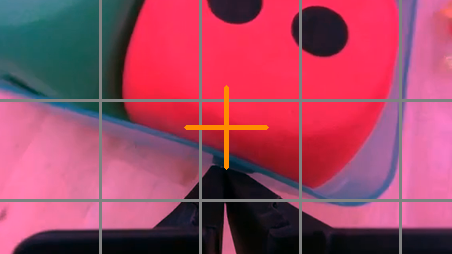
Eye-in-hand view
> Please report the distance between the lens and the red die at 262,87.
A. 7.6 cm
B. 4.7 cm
A
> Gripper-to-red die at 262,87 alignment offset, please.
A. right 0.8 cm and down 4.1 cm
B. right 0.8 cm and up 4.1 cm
B
